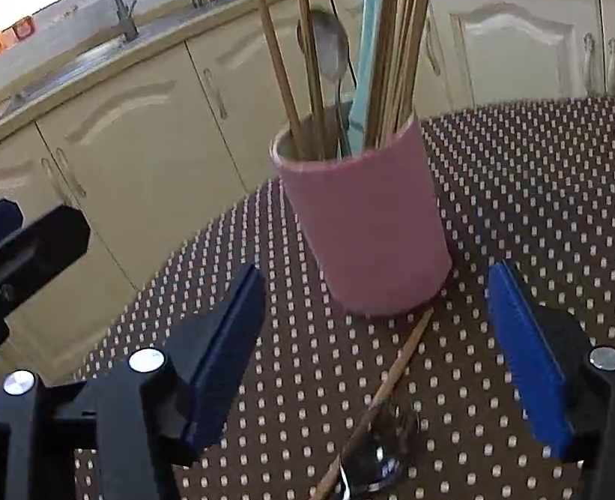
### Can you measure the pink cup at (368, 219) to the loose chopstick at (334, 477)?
12.3cm

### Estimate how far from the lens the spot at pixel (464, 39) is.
78.6cm

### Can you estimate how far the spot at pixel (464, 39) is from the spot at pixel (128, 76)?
76.3cm

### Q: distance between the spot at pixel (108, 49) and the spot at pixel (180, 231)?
54.2cm

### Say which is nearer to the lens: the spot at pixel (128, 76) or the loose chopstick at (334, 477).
The loose chopstick at (334, 477)

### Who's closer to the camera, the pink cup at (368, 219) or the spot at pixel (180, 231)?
The pink cup at (368, 219)

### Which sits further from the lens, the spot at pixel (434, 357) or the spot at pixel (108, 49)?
The spot at pixel (108, 49)

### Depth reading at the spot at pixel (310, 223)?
22.6cm

